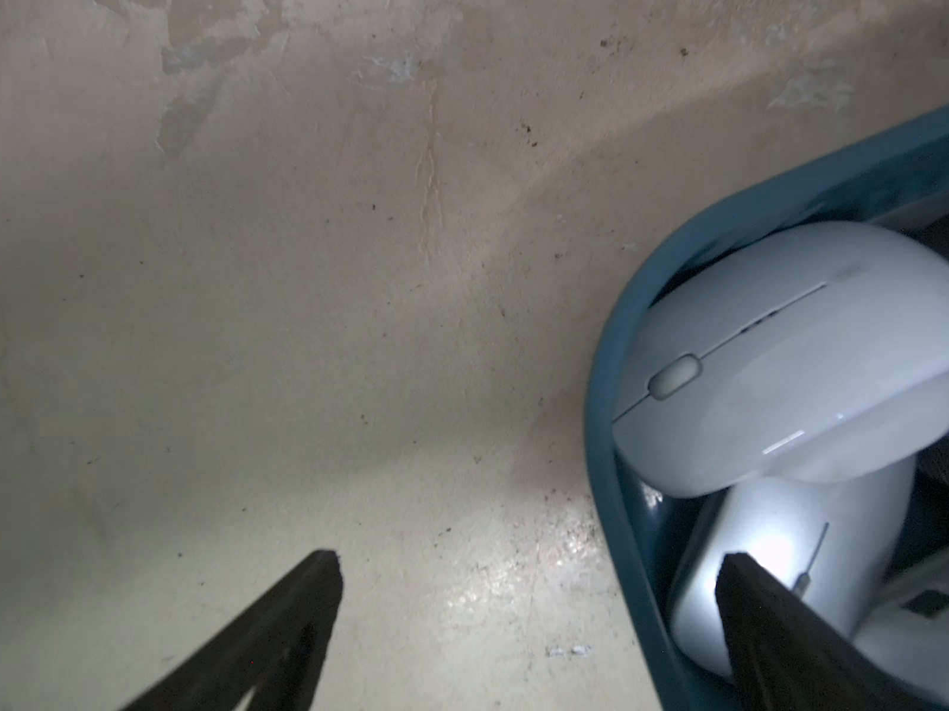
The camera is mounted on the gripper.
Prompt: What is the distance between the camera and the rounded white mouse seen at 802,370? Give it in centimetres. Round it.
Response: 10 centimetres.

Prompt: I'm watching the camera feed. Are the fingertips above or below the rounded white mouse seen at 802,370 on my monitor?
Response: Below.

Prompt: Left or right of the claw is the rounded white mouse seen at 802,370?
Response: Right.

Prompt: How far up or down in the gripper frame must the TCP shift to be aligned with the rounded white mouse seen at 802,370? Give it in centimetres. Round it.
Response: Up: 4 centimetres.

